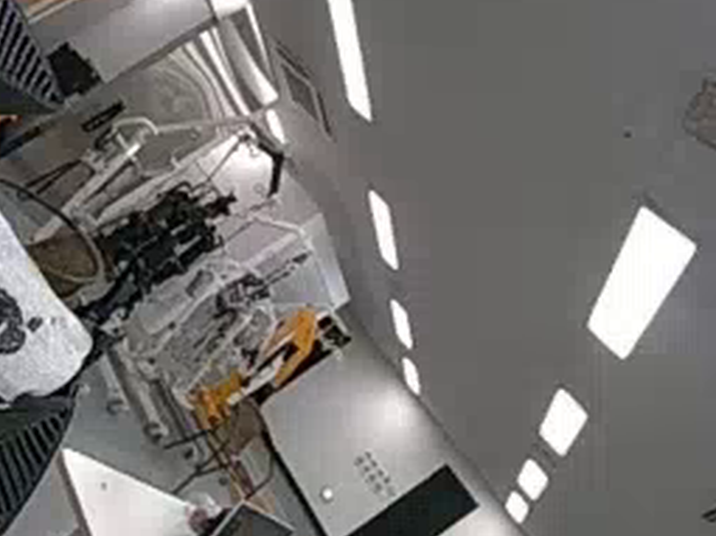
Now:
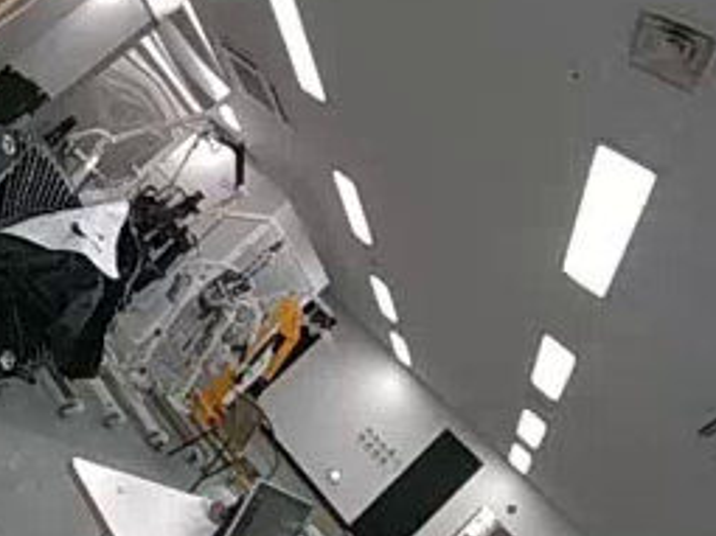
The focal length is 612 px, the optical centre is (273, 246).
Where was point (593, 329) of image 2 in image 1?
[609, 389]
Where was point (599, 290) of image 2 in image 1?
[621, 350]
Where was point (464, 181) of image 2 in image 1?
[499, 221]
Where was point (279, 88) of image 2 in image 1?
[327, 101]
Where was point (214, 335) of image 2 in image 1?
[227, 336]
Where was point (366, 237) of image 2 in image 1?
[393, 261]
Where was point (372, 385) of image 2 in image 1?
[377, 409]
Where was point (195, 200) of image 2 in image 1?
[227, 202]
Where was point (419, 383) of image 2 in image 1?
[426, 413]
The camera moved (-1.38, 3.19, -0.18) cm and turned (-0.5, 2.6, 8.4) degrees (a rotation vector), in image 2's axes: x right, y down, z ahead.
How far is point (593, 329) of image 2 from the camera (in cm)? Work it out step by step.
Same point in image 1: (609, 389)
Lens distortion: small
Corrected for the turn = (609, 389) rotated by (0.5, -2.6, -8.4) degrees = (590, 333)
Disparity in y = 333 - 329 = 4 px, too small to triangulate
Depth ≈ 394.2 cm
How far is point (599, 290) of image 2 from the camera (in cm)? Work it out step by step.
Same point in image 1: (621, 350)
Lens distortion: small
Corrected for the turn = (621, 350) rotated by (0.5, -2.6, -8.4) degrees = (596, 293)
Disparity in x = 596 - 599 = -3 px, too small to triangulate
Depth ≈ 337.9 cm
